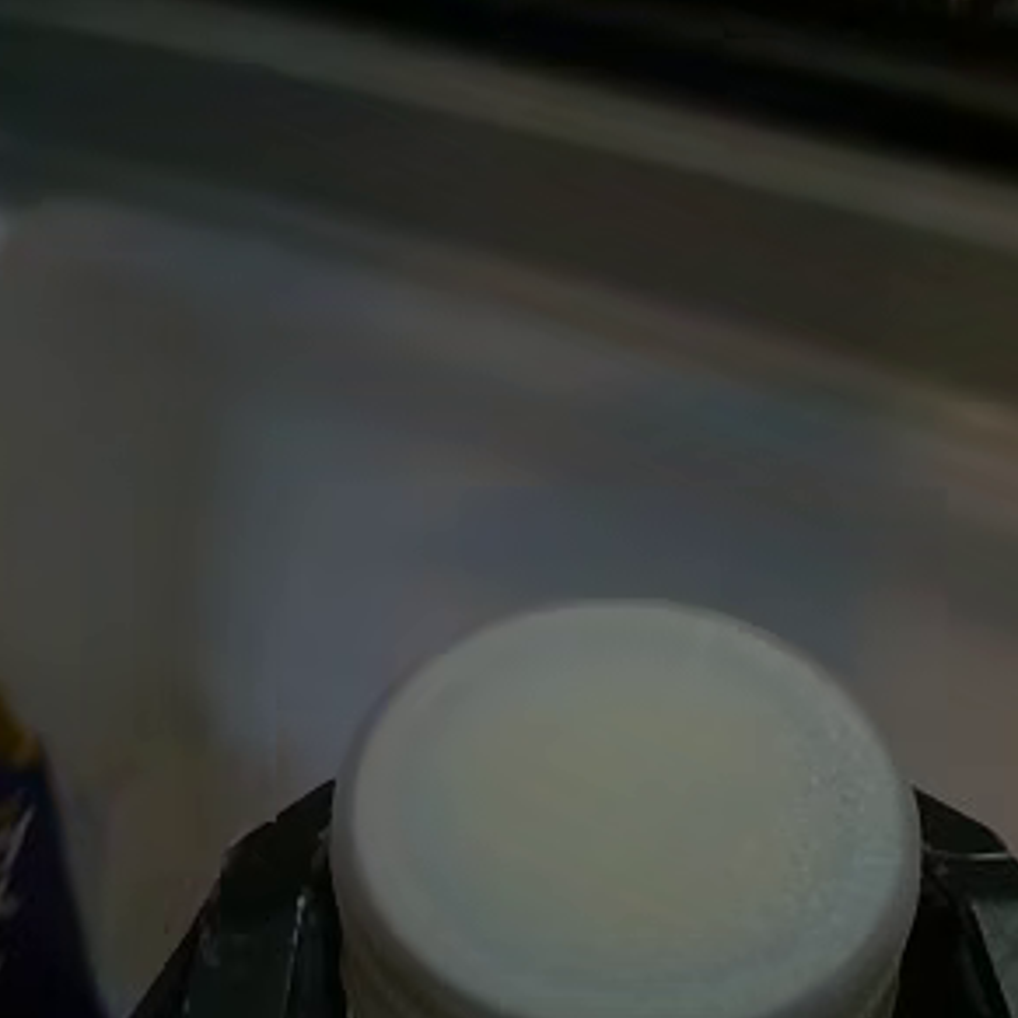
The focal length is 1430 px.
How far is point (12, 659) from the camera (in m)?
0.21
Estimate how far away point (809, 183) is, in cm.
16.9
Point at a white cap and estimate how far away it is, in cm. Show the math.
Location: (627, 862)
Edge pixels: (341, 902), (914, 902)
Size in pixels = 914 − 341 = 573 px
Actual size ≈ 3.2 cm
Distance = focal length × actual size ÷ size in pixels = 1430 × 3.2 ÷ 573 = 8.0 cm
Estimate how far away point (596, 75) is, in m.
0.17
